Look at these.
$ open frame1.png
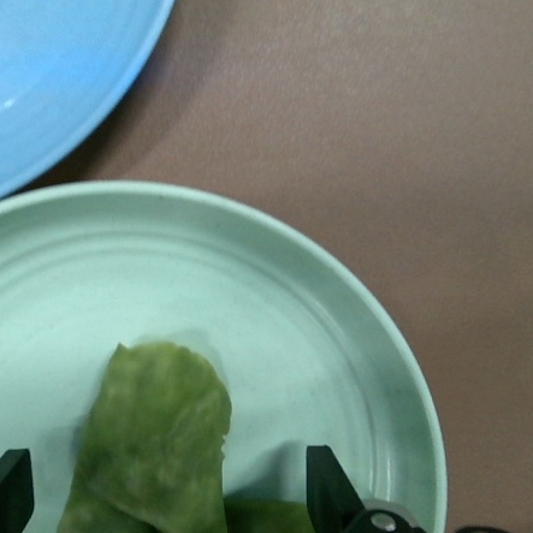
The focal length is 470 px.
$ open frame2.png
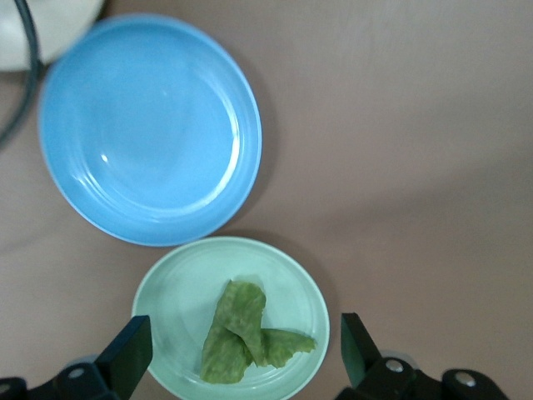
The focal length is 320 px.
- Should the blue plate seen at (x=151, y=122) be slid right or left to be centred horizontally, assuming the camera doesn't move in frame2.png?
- Right
